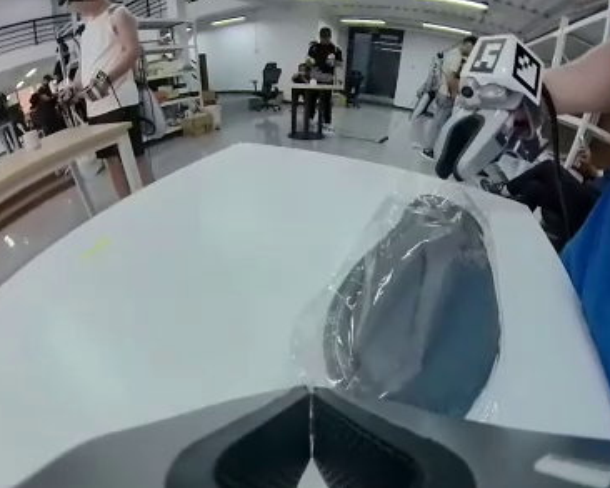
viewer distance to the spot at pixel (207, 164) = 0.42m
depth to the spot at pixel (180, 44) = 3.16m
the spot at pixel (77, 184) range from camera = 1.50m
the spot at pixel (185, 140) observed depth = 3.56m
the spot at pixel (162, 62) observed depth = 2.97m
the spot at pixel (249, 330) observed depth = 0.17m
